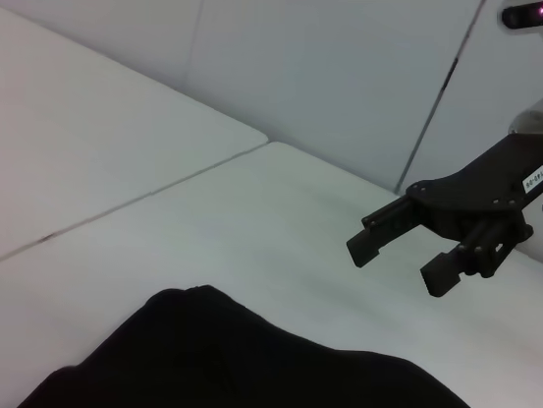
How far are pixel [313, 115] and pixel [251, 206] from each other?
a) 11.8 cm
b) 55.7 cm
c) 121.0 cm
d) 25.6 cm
d)

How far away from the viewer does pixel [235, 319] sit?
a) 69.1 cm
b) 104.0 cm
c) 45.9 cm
c)

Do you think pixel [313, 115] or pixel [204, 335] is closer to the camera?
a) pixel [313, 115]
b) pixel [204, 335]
b)

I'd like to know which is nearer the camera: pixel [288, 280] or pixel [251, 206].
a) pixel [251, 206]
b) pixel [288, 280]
b)

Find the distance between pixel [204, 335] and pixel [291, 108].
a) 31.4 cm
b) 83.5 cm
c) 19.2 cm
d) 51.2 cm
d)

